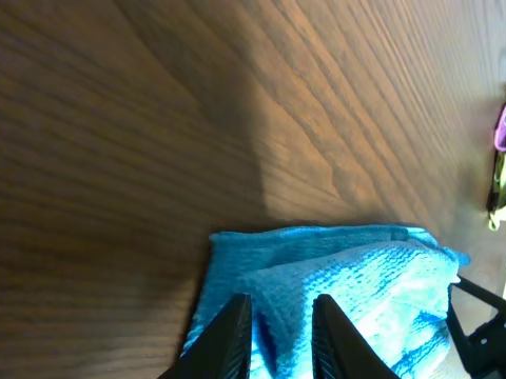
**Question:** How much distance separates the camera from the blue cloth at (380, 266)? A rough figure will do. Say it as you would aloud.
**Answer:** six inches

**Question:** How should I move, left or right, to get my gripper in line with the blue cloth?
**Answer:** right

